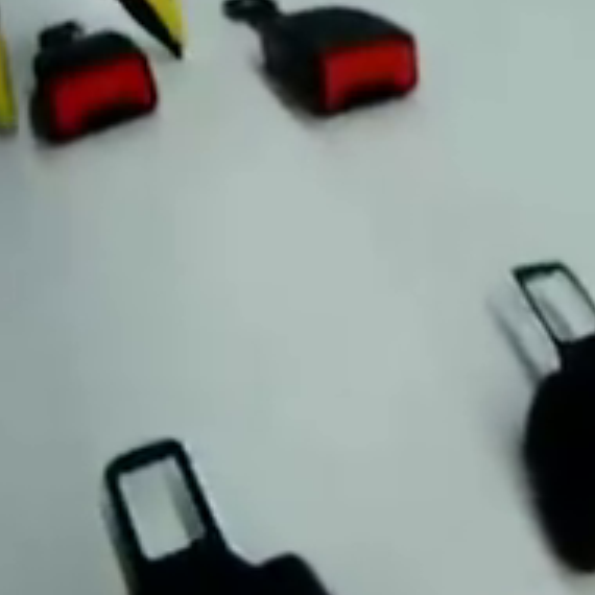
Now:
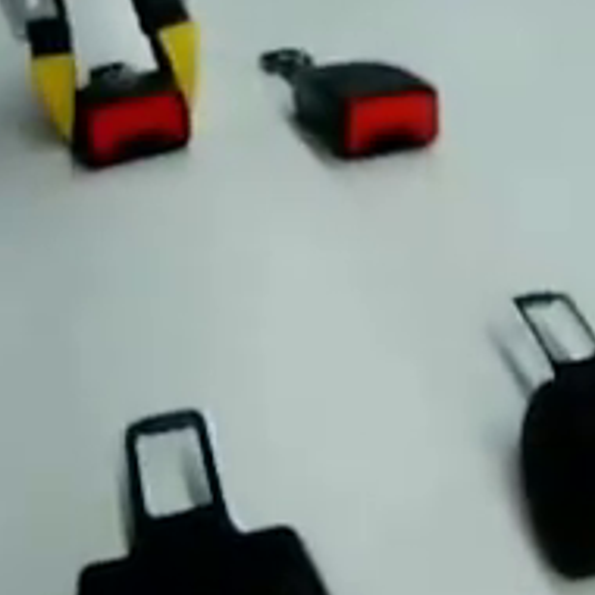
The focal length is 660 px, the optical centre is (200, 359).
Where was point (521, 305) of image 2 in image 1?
[520, 278]
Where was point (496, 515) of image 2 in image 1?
[504, 505]
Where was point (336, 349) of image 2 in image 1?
[330, 333]
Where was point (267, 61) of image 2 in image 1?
[231, 7]
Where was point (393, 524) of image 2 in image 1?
[402, 524]
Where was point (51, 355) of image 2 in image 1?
[33, 359]
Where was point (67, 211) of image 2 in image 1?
[32, 195]
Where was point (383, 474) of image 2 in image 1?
[388, 470]
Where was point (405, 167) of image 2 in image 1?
[385, 121]
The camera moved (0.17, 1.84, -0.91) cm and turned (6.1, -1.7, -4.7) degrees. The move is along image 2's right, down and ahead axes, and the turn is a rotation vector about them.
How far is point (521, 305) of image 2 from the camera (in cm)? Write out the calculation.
Match in image 1: (520, 278)
Lens distortion: too large to triangulate
Depth ≈ 17.7 cm
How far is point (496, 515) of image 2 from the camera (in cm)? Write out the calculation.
Match in image 1: (504, 505)
Lens distortion: too large to triangulate
Depth ≈ 14.5 cm
